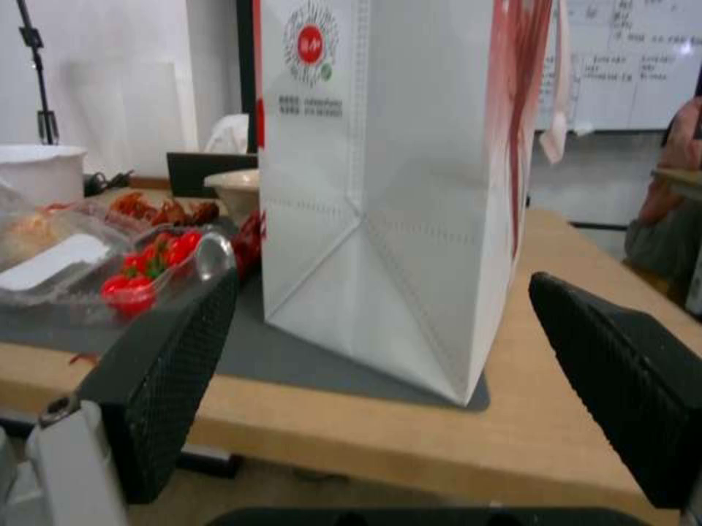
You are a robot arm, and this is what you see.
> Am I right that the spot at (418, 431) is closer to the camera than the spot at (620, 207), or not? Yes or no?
Yes
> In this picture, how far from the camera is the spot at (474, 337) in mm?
About 225 mm
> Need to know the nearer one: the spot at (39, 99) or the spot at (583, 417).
The spot at (583, 417)
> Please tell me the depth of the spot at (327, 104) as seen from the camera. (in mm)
About 262 mm
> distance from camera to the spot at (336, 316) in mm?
About 280 mm
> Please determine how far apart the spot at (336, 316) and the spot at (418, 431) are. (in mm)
About 97 mm
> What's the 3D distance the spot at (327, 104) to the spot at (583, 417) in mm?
About 230 mm
